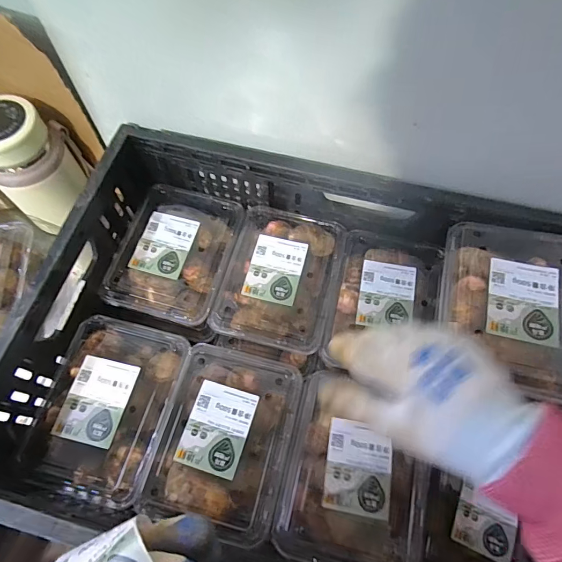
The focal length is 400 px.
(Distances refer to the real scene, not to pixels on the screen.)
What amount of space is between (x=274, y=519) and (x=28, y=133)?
485 millimetres

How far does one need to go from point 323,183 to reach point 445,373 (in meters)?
0.27

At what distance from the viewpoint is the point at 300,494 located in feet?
1.20

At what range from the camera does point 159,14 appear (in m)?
0.39

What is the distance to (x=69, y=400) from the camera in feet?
1.29

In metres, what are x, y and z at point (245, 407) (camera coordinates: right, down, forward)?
(-0.036, 0.127, 0.398)

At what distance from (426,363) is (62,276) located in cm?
35.6

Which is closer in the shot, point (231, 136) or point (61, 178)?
point (231, 136)

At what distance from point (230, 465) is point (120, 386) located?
13.5 centimetres

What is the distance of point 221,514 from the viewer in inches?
14.29

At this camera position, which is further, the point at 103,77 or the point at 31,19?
the point at 103,77

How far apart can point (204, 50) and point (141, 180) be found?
18.3cm

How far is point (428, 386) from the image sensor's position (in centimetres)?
24.5

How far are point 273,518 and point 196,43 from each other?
0.47 metres

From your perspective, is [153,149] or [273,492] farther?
[153,149]

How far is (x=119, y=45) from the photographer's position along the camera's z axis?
409mm

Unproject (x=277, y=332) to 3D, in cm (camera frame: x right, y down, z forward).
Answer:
(-0.4, 6.1, 47.4)

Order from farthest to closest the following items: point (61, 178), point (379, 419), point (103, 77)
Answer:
point (61, 178)
point (103, 77)
point (379, 419)

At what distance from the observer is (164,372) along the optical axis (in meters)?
0.43

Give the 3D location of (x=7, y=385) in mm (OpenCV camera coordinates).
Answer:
(-253, 97, 367)

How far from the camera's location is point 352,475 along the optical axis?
1.216ft

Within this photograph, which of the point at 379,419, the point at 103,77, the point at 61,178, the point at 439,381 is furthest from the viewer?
the point at 61,178

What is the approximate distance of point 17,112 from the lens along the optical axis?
1.455ft
